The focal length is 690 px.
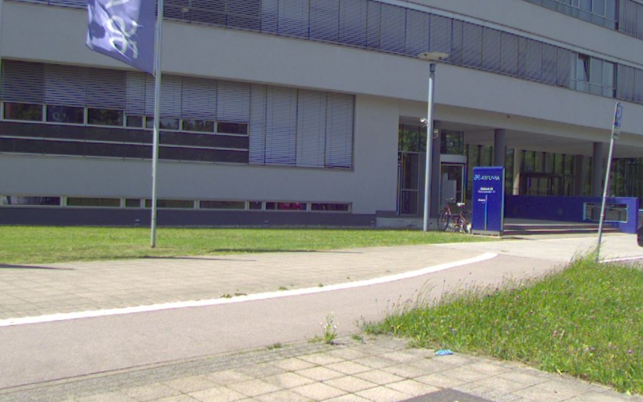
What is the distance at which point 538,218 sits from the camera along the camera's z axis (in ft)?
92.3

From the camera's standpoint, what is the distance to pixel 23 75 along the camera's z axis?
66.0ft

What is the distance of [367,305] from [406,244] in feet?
27.7

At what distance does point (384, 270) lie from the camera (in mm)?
10978

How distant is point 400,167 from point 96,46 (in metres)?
18.8

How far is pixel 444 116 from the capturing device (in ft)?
92.6

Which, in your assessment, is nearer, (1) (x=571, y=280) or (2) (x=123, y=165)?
(1) (x=571, y=280)

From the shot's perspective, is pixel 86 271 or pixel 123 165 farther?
pixel 123 165

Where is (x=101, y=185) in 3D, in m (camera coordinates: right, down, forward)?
(-6.80, -0.47, 21.06)

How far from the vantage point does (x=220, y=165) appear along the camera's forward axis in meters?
22.8

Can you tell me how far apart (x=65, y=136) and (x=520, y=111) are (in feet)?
62.1

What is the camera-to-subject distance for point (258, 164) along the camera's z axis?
23496mm

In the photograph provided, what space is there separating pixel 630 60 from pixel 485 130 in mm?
8883

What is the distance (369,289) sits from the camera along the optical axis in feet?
28.9

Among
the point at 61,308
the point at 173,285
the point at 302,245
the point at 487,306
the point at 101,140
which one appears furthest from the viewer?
the point at 101,140

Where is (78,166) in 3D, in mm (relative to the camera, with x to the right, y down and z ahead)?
(-7399, -1008, 20763)

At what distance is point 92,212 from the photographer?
825 inches

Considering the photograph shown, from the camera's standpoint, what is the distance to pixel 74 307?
669cm

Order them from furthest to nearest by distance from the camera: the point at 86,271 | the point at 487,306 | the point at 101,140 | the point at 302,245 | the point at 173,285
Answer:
the point at 101,140 → the point at 302,245 → the point at 86,271 → the point at 173,285 → the point at 487,306

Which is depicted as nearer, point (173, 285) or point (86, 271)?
point (173, 285)

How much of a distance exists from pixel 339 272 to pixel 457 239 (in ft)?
28.3

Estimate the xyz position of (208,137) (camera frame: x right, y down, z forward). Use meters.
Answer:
(-3.74, -2.03, 22.81)

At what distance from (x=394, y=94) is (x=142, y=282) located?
1878 cm
